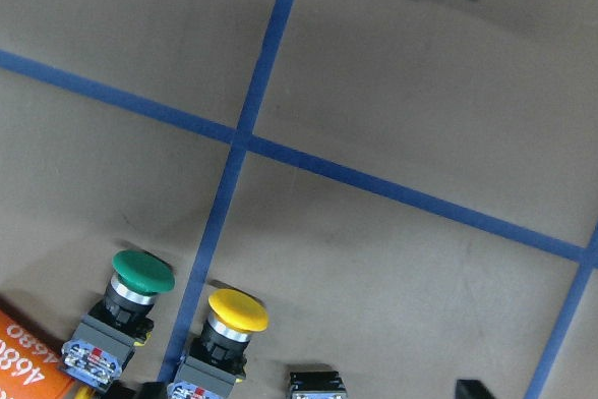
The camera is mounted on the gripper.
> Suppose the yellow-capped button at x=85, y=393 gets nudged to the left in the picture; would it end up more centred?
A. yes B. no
B
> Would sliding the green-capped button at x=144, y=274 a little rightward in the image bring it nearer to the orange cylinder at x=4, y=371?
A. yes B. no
B
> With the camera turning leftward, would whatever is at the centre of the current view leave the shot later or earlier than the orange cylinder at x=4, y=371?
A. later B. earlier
B
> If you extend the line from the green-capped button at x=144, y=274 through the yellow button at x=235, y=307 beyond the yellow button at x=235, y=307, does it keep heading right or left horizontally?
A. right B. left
A
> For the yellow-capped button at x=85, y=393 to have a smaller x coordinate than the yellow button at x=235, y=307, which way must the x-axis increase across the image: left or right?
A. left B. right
B
